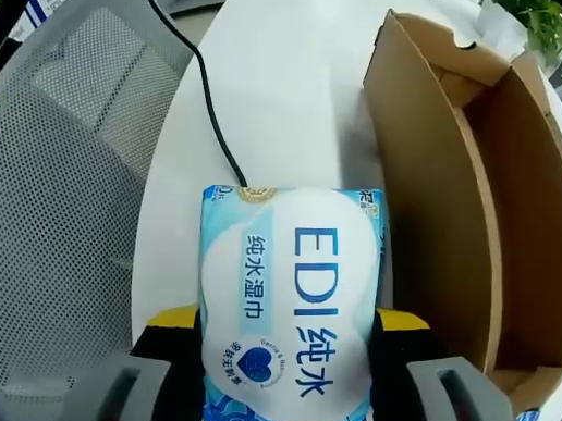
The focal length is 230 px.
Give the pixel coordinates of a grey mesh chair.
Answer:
(46, 192)

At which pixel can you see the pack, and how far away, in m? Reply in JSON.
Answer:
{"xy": [291, 300], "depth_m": 0.083}

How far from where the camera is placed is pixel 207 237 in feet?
0.303

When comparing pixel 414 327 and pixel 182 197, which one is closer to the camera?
pixel 414 327

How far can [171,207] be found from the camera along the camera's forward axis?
0.523 ft

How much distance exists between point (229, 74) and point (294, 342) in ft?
0.758

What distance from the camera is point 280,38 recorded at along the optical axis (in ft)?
0.714

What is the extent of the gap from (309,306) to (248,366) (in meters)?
0.035

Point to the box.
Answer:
(492, 192)

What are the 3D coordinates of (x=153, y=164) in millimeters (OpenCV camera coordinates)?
(-109, -39, 172)

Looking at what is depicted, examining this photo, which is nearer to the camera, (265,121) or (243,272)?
(243,272)

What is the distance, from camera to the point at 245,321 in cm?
8.1

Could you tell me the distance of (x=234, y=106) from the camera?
0.185 metres

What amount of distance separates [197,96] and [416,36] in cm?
20.3

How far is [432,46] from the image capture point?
0.390 ft

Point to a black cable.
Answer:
(207, 94)

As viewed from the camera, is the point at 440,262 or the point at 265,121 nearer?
the point at 440,262

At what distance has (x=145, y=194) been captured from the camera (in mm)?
164

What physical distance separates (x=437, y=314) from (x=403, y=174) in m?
0.086

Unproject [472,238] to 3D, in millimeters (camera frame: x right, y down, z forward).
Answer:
(74, 11, 66)

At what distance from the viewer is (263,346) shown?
0.255 ft
